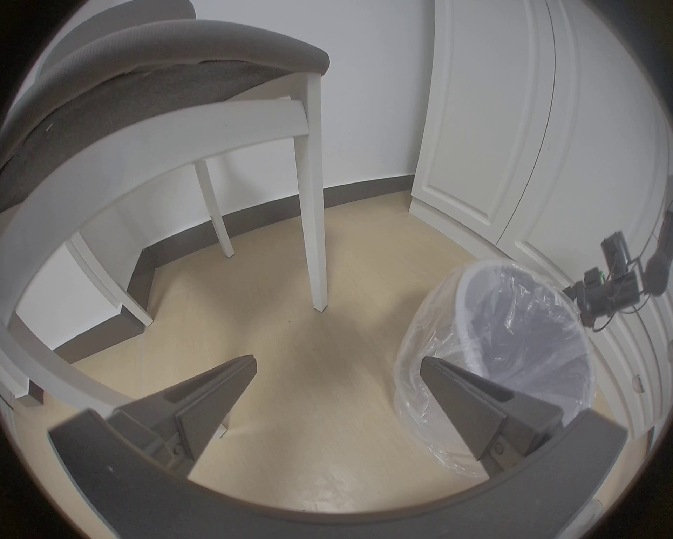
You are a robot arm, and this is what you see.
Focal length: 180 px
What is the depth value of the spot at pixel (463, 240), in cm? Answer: 59.4
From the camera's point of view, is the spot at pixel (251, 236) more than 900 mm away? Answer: no
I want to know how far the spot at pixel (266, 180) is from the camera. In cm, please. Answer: 57.3
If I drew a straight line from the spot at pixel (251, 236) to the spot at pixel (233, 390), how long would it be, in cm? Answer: 64.6
